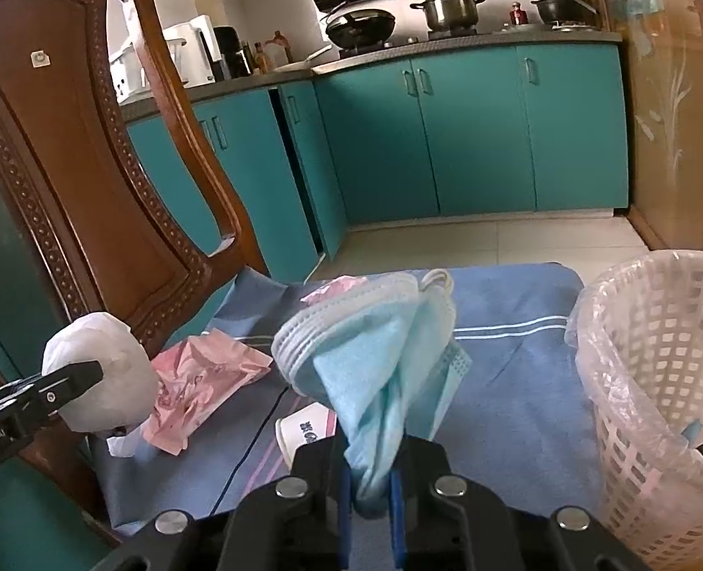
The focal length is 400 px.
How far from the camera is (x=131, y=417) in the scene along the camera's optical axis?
188 mm

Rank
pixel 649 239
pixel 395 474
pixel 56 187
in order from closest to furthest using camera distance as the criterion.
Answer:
1. pixel 395 474
2. pixel 56 187
3. pixel 649 239

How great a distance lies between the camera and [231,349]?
0.37 m

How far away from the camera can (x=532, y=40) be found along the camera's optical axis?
1162 mm

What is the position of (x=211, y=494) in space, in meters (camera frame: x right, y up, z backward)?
(-0.113, -0.162, -0.267)

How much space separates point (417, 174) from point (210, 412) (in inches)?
57.17

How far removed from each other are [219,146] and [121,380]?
37.92 inches

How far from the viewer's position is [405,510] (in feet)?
0.22

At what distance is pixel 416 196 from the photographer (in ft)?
5.42

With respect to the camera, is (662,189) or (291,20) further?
(291,20)

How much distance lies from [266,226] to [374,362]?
117.8 cm

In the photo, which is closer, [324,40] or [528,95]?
[528,95]

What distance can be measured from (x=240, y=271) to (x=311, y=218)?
0.97 metres

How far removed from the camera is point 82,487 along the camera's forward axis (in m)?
0.26

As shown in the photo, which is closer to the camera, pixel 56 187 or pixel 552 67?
pixel 56 187

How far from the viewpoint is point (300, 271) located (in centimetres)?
140.8

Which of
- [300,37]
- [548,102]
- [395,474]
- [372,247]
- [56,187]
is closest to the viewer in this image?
[395,474]

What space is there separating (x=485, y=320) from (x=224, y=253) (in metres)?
0.32

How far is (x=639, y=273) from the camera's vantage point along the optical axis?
0.965ft

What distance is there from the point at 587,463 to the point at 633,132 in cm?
154.4

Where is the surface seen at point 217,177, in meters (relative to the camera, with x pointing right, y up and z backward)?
(-0.178, 0.145, -0.494)

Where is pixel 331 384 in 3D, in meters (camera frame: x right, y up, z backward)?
(-0.005, -0.025, -0.098)

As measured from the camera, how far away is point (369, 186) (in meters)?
1.69
